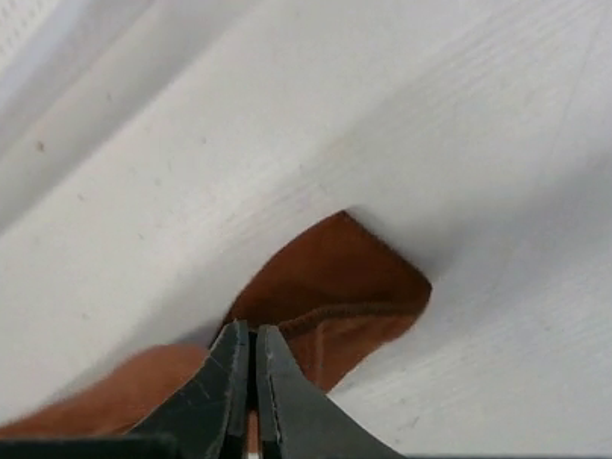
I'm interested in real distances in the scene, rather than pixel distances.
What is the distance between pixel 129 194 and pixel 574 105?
10.24 inches

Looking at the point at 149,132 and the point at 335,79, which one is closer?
the point at 335,79

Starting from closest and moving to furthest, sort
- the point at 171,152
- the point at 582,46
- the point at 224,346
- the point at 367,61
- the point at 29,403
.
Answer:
the point at 224,346
the point at 582,46
the point at 367,61
the point at 171,152
the point at 29,403

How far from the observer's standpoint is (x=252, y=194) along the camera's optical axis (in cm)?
35.1

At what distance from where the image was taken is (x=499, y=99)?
293 mm

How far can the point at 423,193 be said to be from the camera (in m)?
0.314

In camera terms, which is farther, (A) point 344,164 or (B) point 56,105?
(B) point 56,105

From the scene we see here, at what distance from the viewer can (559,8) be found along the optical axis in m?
0.277

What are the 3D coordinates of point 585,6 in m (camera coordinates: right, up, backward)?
(0.121, 0.096, -0.273)

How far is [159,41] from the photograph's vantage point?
35.4 cm

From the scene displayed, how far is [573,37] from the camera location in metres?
0.277

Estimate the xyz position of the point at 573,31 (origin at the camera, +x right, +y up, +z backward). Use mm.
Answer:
(117, 87, -277)

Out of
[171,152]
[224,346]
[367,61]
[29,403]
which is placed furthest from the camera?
[29,403]

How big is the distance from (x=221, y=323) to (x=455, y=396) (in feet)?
0.479

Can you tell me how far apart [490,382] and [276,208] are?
15.1 centimetres

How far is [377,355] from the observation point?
34.1 centimetres

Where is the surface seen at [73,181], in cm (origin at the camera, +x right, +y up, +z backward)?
(-16.0, 3.3, -40.0)

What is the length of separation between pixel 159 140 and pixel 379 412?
212 millimetres

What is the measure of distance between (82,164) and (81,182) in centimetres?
1.3

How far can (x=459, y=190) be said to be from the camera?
1.010 ft

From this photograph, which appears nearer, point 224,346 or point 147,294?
point 224,346

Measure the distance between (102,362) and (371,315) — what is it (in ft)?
0.720

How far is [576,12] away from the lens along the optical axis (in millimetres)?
275
